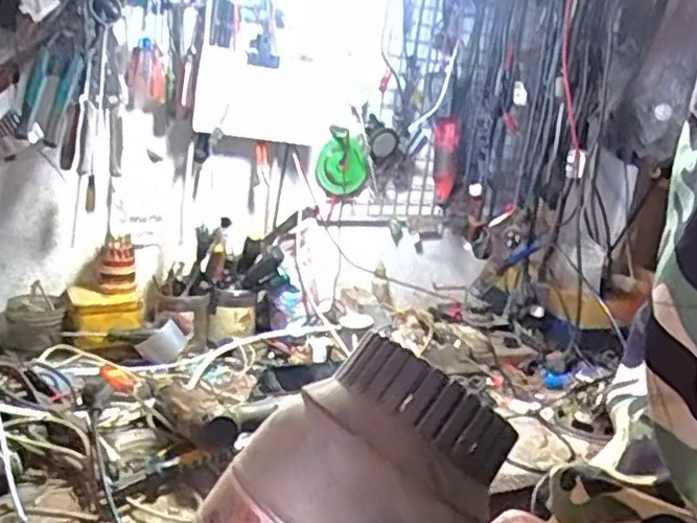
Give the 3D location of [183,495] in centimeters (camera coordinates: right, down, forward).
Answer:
(-16.7, 23.7, 74.3)

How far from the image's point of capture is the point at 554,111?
1.183m

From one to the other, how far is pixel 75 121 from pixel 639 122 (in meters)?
0.916

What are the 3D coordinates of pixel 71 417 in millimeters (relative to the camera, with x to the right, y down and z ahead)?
(-302, 170, 799)

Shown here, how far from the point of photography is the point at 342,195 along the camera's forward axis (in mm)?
1247

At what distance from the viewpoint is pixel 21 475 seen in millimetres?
739

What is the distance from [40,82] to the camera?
96.5 cm

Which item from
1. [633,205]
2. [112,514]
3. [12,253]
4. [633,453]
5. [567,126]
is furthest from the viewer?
[633,205]

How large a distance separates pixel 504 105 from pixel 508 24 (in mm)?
140

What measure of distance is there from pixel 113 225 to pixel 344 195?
0.379 metres

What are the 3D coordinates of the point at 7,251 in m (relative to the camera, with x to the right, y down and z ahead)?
(-0.487, -0.014, 1.050)

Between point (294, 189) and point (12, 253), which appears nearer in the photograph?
point (12, 253)

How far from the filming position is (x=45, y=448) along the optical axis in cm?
75.5

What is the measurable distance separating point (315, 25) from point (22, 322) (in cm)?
65.6

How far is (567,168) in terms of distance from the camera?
1.219 m

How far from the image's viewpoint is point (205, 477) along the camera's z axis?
2.515ft

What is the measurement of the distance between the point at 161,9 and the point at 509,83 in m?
0.589

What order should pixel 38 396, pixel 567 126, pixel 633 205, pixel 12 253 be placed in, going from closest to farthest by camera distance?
pixel 38 396
pixel 12 253
pixel 567 126
pixel 633 205

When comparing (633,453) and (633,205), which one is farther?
(633,205)

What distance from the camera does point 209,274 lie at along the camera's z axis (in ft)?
3.647

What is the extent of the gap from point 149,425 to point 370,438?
71.1cm

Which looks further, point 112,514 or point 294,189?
point 294,189

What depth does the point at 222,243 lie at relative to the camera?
109.8 centimetres
